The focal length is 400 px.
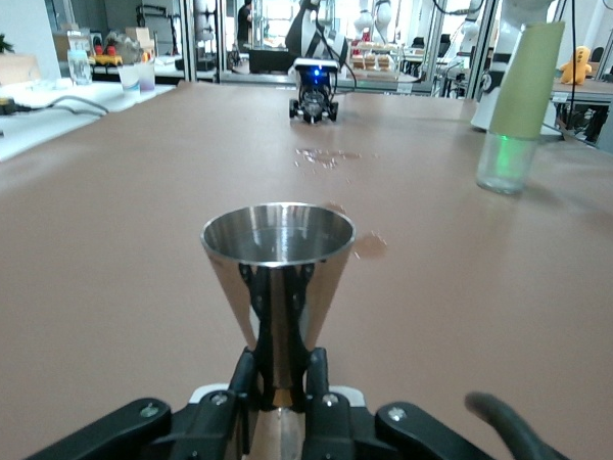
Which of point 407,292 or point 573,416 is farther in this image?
point 407,292

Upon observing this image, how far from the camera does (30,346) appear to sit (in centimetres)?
26.9

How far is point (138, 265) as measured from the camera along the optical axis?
0.367m

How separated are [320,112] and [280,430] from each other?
0.951 metres

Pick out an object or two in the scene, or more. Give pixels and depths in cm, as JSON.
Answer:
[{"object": "steel jigger", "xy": [277, 281], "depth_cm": 10.8}]

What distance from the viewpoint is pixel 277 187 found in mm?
577

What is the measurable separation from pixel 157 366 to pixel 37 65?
1743mm

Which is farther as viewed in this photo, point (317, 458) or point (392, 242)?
point (392, 242)

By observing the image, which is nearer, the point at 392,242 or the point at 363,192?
the point at 392,242

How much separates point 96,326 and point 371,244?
0.890 feet

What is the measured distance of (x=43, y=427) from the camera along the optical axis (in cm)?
21.4

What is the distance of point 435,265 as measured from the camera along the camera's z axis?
1.300 ft

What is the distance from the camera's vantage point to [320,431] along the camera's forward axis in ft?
0.326

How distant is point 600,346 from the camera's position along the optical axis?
0.980ft

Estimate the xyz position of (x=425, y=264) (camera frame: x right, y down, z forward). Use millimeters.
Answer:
(120, 34, 397)

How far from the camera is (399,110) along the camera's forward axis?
128.0 cm

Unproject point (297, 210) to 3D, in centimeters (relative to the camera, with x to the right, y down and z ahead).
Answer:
(-0.3, -0.7, 14.4)

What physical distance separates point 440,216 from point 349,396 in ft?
1.308
